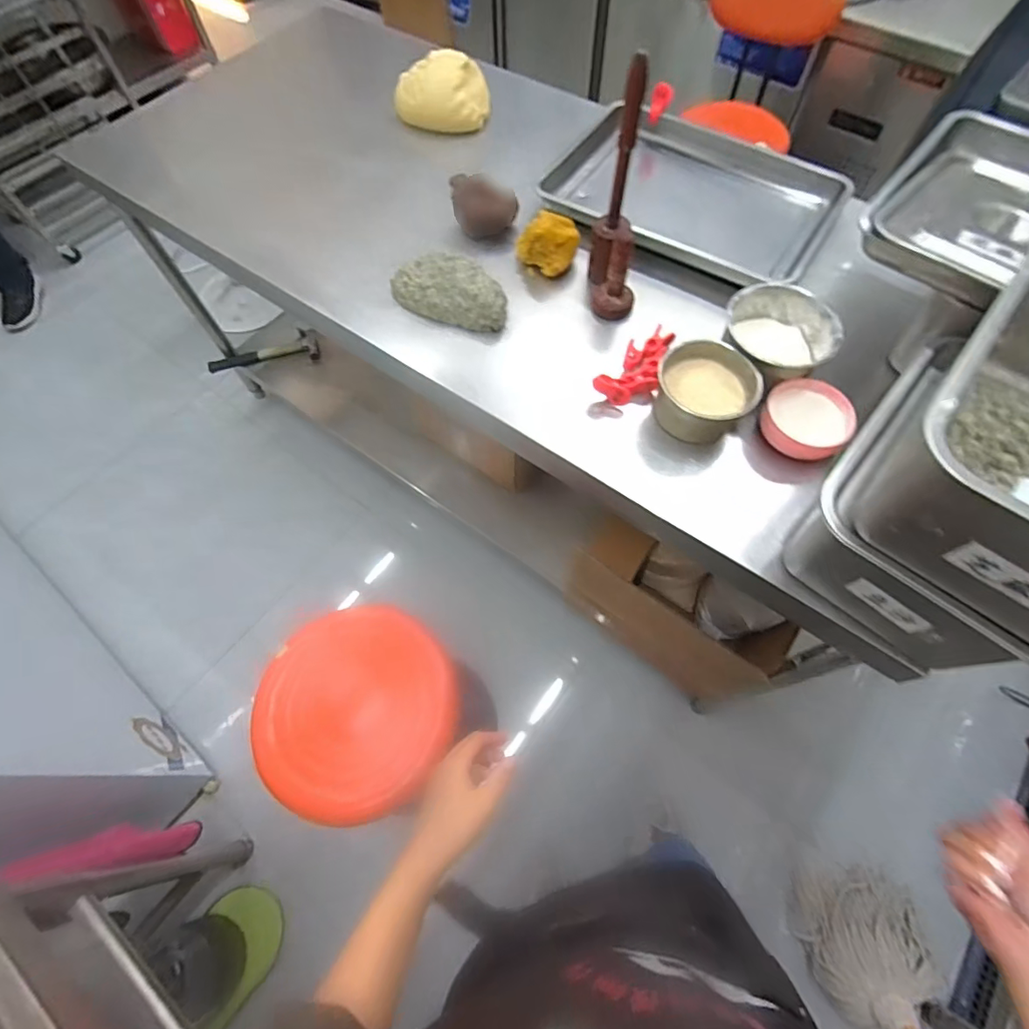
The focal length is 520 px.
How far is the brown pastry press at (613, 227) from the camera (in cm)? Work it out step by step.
Edge pixels: (633, 56), (617, 322)
Physical span ≈ 38.8 cm
Span in the image = sqrt((633 - 617)^2 + (322 - 56)^2) = 266 px
Depth = focal length * physical span / span in the image = 520 * 38.8 / 266 = 75.8 cm
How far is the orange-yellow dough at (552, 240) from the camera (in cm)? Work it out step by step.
Edge pixels: (563, 215), (534, 272)
Physical span ≈ 10.9 cm
Span in the image = sqrt((563 - 534)^2 + (272 - 215)^2) = 64 px
Depth = focal length * physical span / span in the image = 520 * 10.9 / 64 = 88.6 cm
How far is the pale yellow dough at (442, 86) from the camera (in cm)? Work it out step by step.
Edge pixels: (393, 95), (490, 95)
Physical span ≈ 20.4 cm
Span in the image = 490 - 393 = 97 px
Depth = focal length * physical span / span in the image = 520 * 20.4 / 97 = 109.4 cm
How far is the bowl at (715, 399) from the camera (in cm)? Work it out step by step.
Edge pixels: (655, 393), (763, 393)
Physical span ≈ 15.5 cm
Span in the image = 763 - 655 = 108 px
Depth = focal length * physical span / span in the image = 520 * 15.5 / 108 = 74.6 cm
